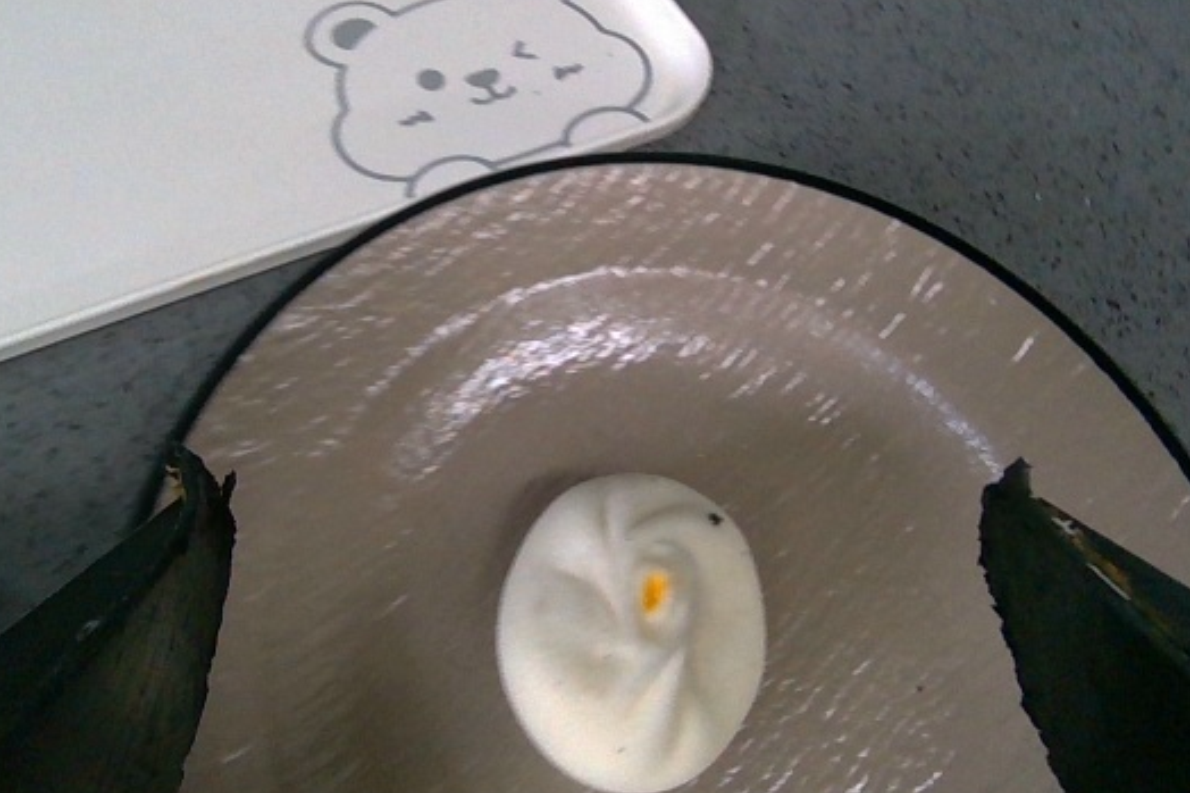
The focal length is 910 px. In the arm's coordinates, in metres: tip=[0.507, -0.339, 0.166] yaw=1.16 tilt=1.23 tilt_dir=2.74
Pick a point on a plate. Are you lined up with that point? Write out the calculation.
Plate: at (755, 335)
Where the gripper would land, going straight down: (567, 729)
Offset right in the image ≈ 0.047 m
Offset up in the image ≈ 0.092 m
Image right, in the arm's axes = (cos(yaw), sin(yaw)) = (cos(1.16), sin(1.16)) = (0.399, 0.917)
Image up, in the arm's axes = (-sin(yaw), cos(yaw)) = (-0.917, 0.399)
Move = offset right × image right + offset up × image up = 0.047 × (0.399, 0.917) + 0.092 × (-0.917, 0.399) = (-0.066, 0.080) m
Target = tip + move = (0.507, -0.339) + (-0.066, 0.080) = (0.441, -0.259) m
Length of the move = √((-0.066)² + 0.080²) = 0.104 m
Lined up (within 0.02 m)? 0.104 ≥ 0.02, so no
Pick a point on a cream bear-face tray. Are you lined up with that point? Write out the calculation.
Cream bear-face tray: at (130, 44)
Where the gripper would land, going straight down: (567, 729)
Offset right in the image ≈ -0.152 m
Offset up in the image ≈ 0.239 m
Image right, in the arm's axes = (cos(yaw), sin(yaw)) = (cos(1.16), sin(1.16)) = (0.399, 0.917)
Image up, in the arm's axes = (-sin(yaw), cos(yaw)) = (-0.917, 0.399)
Move = offset right × image right + offset up × image up = -0.152 × (0.399, 0.917) + 0.239 × (-0.917, 0.399) = (-0.280, -0.044) m
Target = tip + move = (0.507, -0.339) + (-0.280, -0.044) = (0.227, -0.383) m
Length of the move = √((-0.280)² + (-0.044)²) = 0.283 m
Lined up (within 0.02 m)? 0.283 ≥ 0.02, so no
